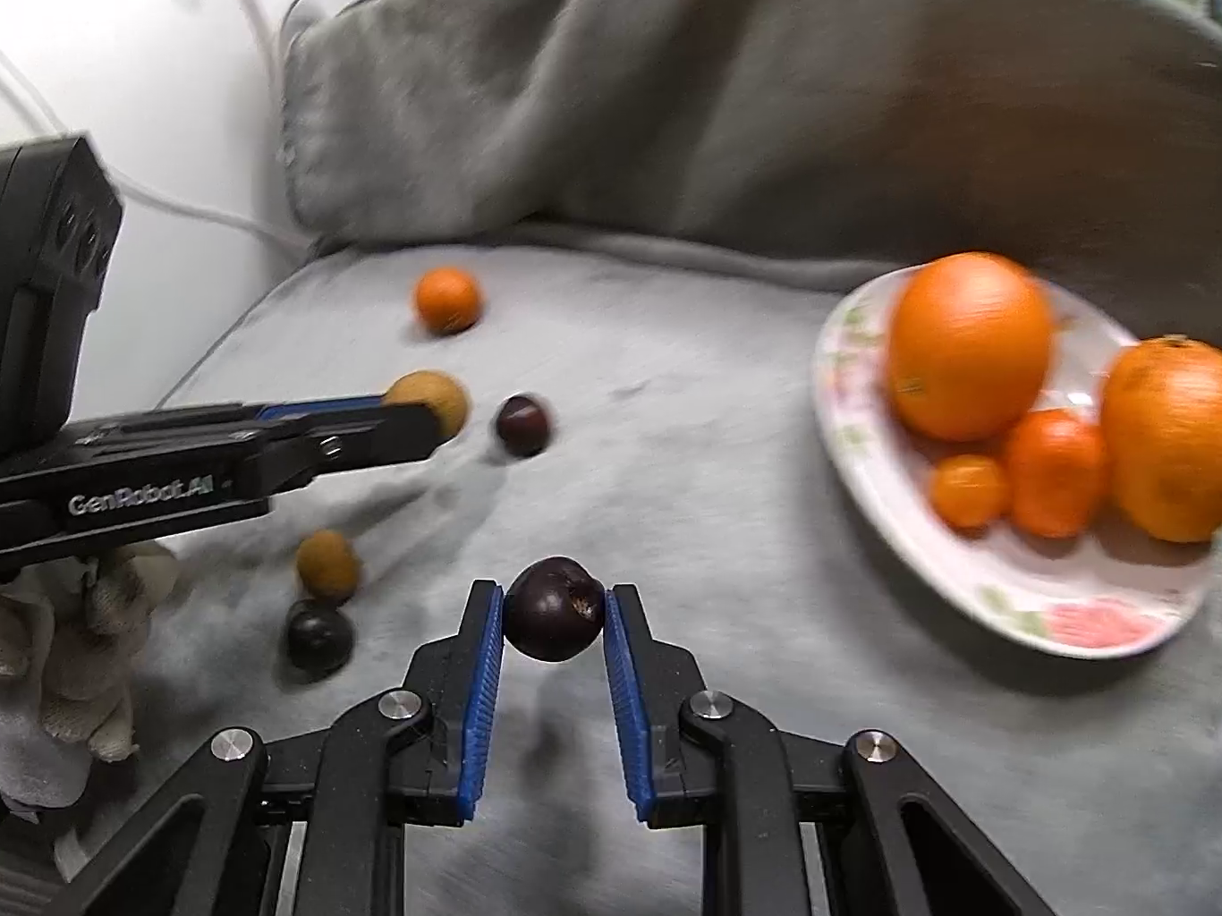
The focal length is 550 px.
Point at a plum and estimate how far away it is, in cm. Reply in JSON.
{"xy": [554, 621], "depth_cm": 11.0}
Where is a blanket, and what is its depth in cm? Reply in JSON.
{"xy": [677, 433], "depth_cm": 20.3}
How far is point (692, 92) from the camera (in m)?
0.213
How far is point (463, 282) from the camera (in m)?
0.278
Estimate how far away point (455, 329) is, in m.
0.288
